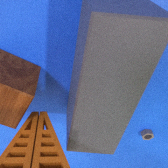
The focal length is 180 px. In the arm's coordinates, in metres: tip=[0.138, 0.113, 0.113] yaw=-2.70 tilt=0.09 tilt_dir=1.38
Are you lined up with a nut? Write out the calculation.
Nut: at (147, 134)
Going straight down, the gripper lands at: (42, 96)
Gap right in the picture ≈ 0.092 m
Gap up in the picture ≈ -0.040 m
Picture right, in the arm's axes = (cos(yaw), sin(yaw)) = (cos(-2.70), sin(-2.70)) = (-0.904, -0.427)
Picture up, in the arm's axes = (-sin(yaw), cos(yaw)) = (0.427, -0.904)
Move = gap right · picture right + gap up · picture up = 0.092 · (-0.904, -0.427) + (-0.040) · (0.427, -0.904) = (-0.100, -0.003) m
Target = tip + move = (0.138, 0.113) + (-0.100, -0.003) = (0.038, 0.110) m
Distance to move = √((-0.100)² + (-0.003)²) = 0.100 m
Lined up (within 0.02 m)? 0.100 ≥ 0.02, so no
